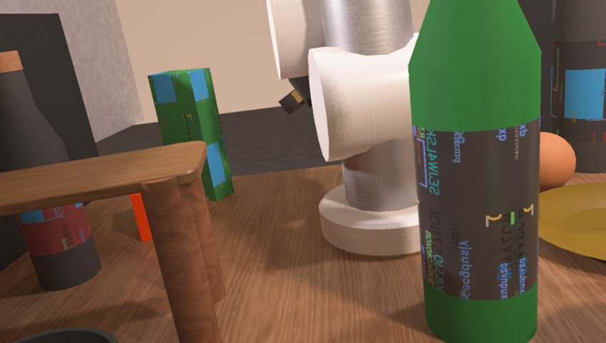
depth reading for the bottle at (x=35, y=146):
0.439 m
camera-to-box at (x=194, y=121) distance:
0.629 m
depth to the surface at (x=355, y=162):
0.457 m
